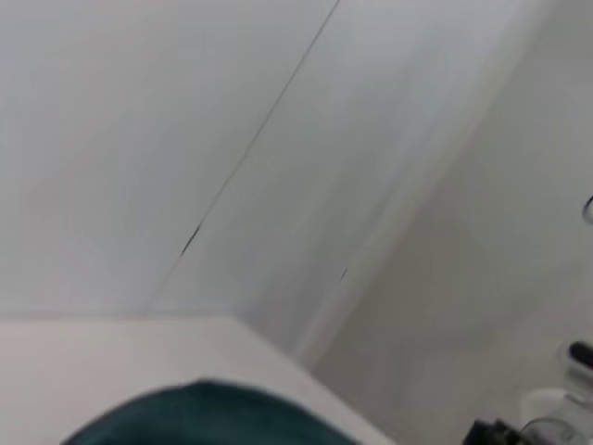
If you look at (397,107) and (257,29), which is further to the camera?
(397,107)

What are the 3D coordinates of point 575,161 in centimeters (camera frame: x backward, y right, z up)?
(-163.9, 82.0, 18.3)

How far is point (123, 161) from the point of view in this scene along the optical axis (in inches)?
20.92

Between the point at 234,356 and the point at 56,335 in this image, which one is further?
the point at 234,356

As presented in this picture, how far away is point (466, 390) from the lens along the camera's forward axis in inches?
64.56

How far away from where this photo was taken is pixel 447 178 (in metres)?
1.735

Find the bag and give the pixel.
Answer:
(214, 418)

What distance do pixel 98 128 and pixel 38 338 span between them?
0.690ft

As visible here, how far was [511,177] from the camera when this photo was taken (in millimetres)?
1683

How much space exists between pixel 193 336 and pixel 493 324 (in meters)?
1.130

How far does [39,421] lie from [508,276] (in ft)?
4.827

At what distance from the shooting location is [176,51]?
51.0cm

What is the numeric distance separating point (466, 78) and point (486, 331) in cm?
74.0

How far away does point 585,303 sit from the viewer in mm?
1585

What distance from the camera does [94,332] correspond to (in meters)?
0.619

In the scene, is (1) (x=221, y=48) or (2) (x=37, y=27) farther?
(1) (x=221, y=48)

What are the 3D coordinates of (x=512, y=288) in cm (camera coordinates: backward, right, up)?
(-164.0, 64.1, -18.3)

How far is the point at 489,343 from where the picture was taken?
5.375 ft
